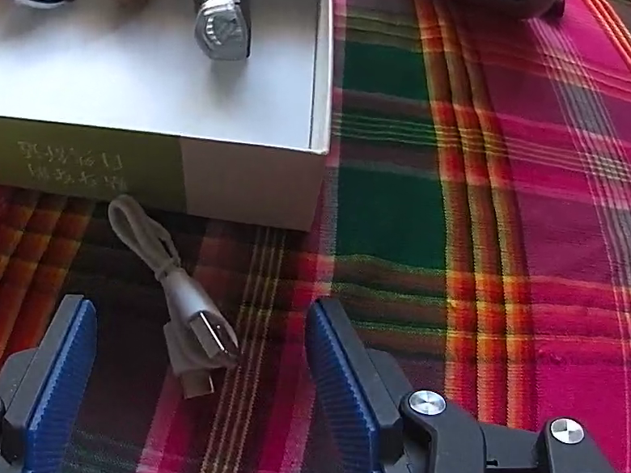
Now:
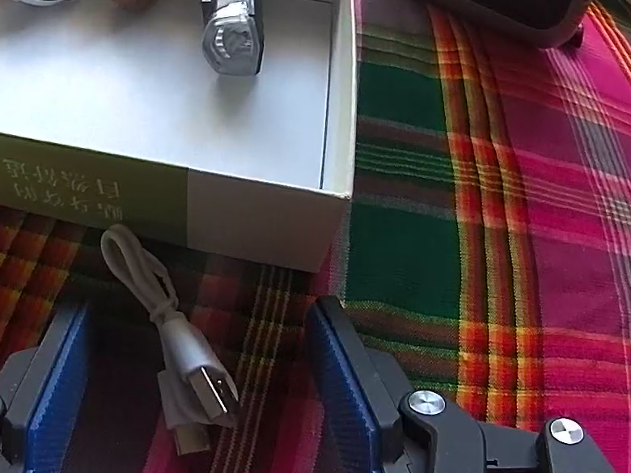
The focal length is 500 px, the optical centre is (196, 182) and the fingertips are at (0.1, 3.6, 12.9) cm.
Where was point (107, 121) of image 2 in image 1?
[111, 105]
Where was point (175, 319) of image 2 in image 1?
[177, 273]
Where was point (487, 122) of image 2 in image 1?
[469, 90]
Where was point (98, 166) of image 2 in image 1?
[102, 141]
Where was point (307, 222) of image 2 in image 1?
[295, 181]
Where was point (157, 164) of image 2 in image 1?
[153, 134]
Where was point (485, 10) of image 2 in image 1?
out of view
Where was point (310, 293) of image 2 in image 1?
[303, 252]
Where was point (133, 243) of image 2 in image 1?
[137, 211]
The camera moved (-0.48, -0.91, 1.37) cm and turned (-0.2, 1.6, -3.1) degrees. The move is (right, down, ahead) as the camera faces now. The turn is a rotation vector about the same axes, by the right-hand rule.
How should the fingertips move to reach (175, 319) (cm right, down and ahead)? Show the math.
Same point in image 1: (177, 273)
Lens distortion: small
With the camera's turn undone = (177, 273) rotated by (0.2, -1.6, 3.1) degrees = (158, 270)
Disparity in y = 270 - 319 = -49 px
Pixels from centre = 270 - 182 = 88 px
Depth = (focal length * move down - pixels from centre * move ahead) / disparity = (500 * (-0.91) - 88 * 1.37) / (-49) = (-455 - 120.56) / (-49) = -575.56 / (-49) = 11.7 cm
Right of the camera = (x - centre x) * depth / focal length = (175 - 196) * 11.7 / 500 = -0.5 cm
Down from the camera = (y - centre y) * depth / focal length = (319 - 182) * 11.7 / 500 = 3.2 cm
Offset = (right, down, depth) - fingertips = (-0.5, 3.2, 11.7) - (0.1, 3.6, 12.9) = (-0.6, -0.4, -1.2) cm
Would closing now pinch that exact spot? yes
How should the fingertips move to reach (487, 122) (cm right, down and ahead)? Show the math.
Same point in image 1: (469, 90)
Lens distortion: too large to triangulate
Depth ≈ 17.3 cm
Right of the camera ≈ 11.5 cm
Down from the camera ≈ -2.4 cm
Offset = (right, down, depth) - fingertips = (11.5, -2.4, 17.3) - (0.1, 3.6, 12.9) = (11.4, -6.0, 4.4) cm
Would closing now pinch that exact spot? no
